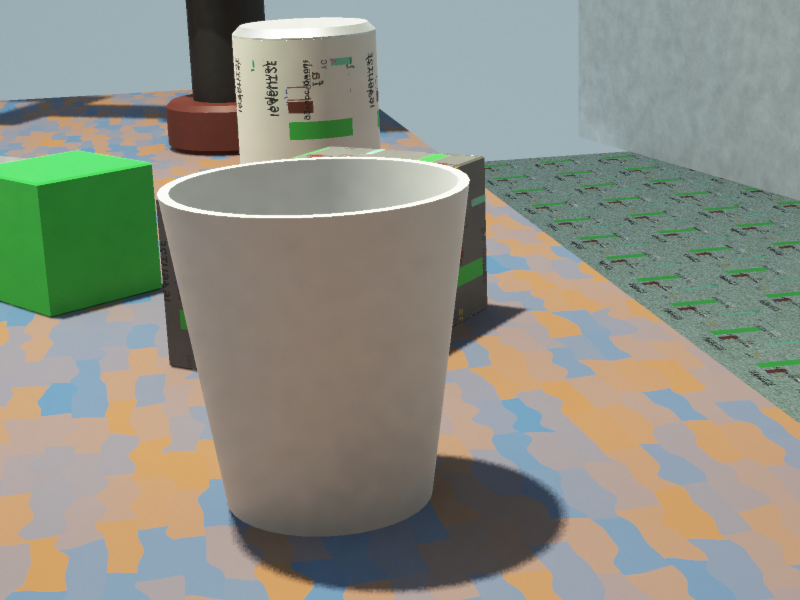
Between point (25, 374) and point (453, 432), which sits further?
point (25, 374)

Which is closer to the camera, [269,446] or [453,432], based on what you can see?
[269,446]

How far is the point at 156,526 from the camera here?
409mm

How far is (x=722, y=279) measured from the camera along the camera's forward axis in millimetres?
3573

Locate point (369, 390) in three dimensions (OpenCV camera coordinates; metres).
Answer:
(-0.008, 0.024, 0.384)

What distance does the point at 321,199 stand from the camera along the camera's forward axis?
1.454 ft

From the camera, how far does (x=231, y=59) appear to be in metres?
1.01

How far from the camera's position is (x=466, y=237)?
58.8 centimetres

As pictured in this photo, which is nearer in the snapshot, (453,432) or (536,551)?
(536,551)

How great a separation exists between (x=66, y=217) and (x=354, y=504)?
0.28 m

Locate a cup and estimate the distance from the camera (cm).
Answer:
[320, 331], 37.3 cm

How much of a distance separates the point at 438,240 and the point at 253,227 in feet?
0.17

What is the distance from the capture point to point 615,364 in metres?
0.53

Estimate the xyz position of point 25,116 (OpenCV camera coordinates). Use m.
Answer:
(-0.324, -0.159, 1.239)

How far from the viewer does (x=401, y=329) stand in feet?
1.25

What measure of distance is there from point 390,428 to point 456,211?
6.2 cm

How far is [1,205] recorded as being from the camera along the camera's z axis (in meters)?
0.63

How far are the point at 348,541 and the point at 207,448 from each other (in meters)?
0.09
